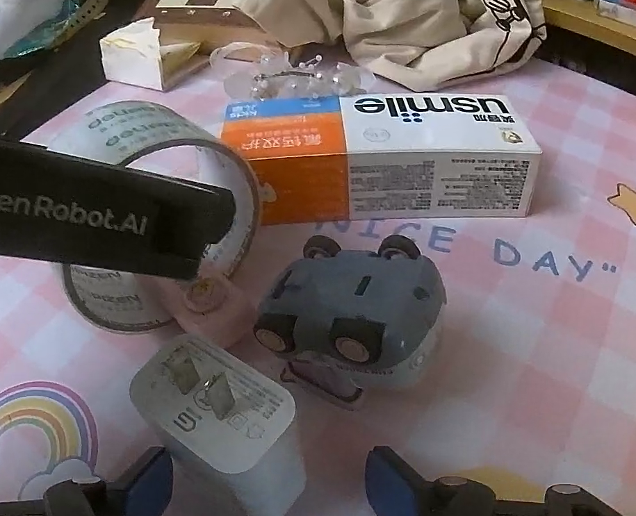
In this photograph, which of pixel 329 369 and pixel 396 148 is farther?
pixel 396 148

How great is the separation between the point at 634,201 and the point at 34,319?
0.317 m

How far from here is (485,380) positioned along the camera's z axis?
0.181 metres

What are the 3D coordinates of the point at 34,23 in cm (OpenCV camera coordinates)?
(-24.0, -21.9, 37.9)

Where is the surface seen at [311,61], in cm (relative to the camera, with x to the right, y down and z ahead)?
(-0.3, -14.8, 37.2)

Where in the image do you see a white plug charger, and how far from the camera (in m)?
(231, 426), 0.121 m

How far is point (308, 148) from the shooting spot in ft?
0.724

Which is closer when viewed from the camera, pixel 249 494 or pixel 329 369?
pixel 249 494

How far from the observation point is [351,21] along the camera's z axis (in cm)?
33.8

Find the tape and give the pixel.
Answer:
(126,128)

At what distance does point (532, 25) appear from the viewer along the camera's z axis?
13.63 inches

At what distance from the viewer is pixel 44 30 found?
38.9cm

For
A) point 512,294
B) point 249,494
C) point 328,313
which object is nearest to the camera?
point 249,494

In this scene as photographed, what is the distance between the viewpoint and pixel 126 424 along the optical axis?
0.175 meters

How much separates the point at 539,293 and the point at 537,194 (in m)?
0.070

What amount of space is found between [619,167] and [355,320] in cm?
22.7

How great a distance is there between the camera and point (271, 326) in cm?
15.8

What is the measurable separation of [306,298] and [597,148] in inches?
9.19

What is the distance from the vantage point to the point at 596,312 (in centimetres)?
20.1
